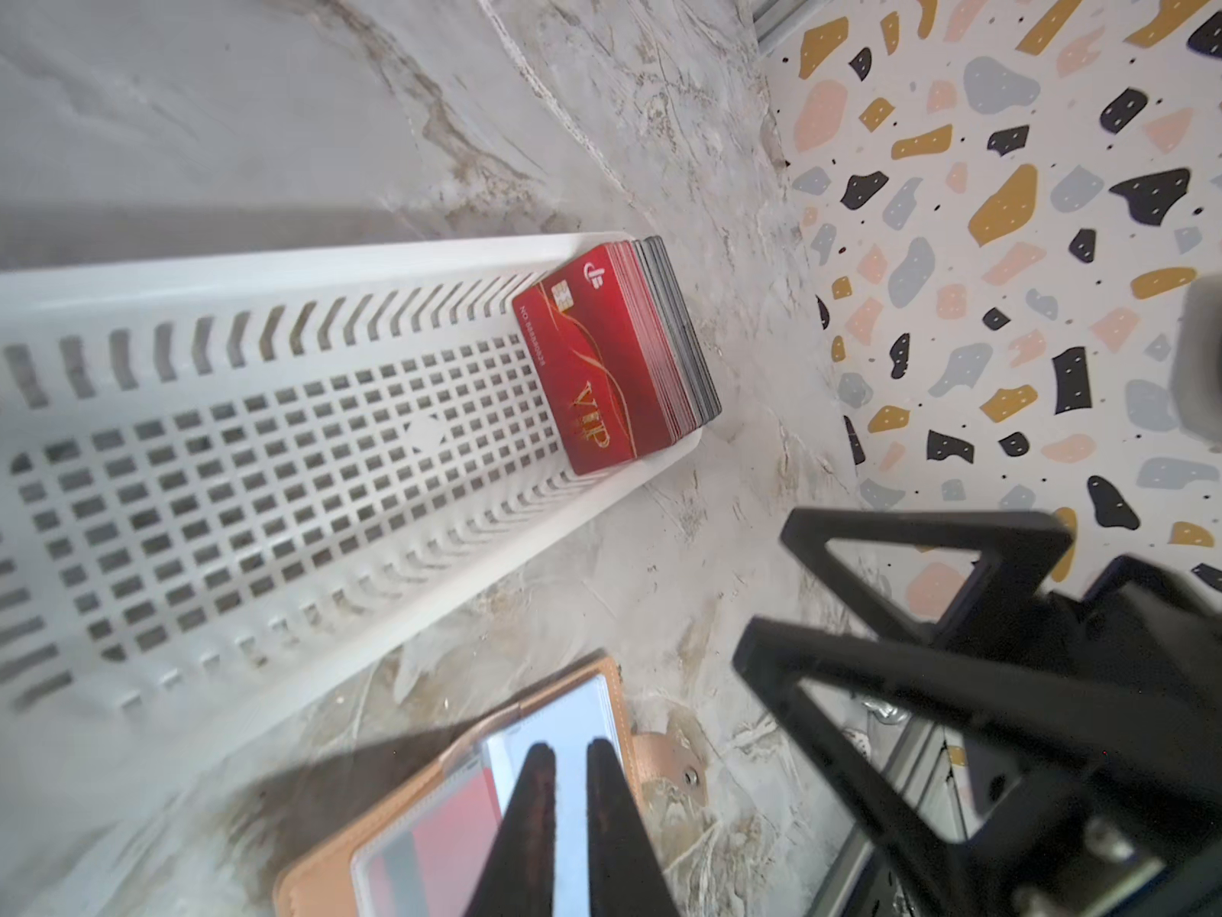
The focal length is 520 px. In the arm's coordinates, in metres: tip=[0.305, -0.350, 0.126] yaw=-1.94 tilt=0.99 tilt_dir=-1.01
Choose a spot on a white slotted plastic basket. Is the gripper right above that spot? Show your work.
White slotted plastic basket: pixel (195, 472)
Spot straight below the gripper: (352, 705)
Error right in the image ≈ -0.054 m
Error up in the image ≈ 0.065 m
Image right, in the arm's axes = (cos(yaw), sin(yaw)) = (cos(-1.94), sin(-1.94)) = (-0.361, -0.933)
Image up, in the arm's axes = (-sin(yaw), cos(yaw)) = (0.933, -0.361)
Move = error right · image right + error up · image up = -0.054 · (-0.361, -0.933) + 0.065 · (0.933, -0.361) = (0.080, 0.027) m
Goal = tip + move = (0.305, -0.350) + (0.080, 0.027) = (0.385, -0.323) m
Length of the move = √(0.080² + 0.027²) = 0.084 m
Lined up (within 0.02 m)? 0.084 ≥ 0.02, so no
